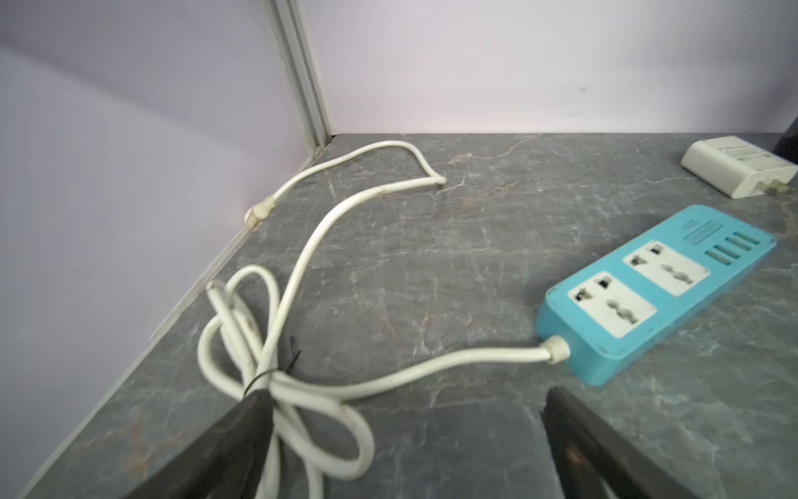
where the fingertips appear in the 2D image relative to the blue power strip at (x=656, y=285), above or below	Below
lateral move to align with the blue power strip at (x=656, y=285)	Right 15.6 centimetres
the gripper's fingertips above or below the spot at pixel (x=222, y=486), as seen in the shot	Above
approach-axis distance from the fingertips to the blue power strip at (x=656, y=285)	8.1 centimetres
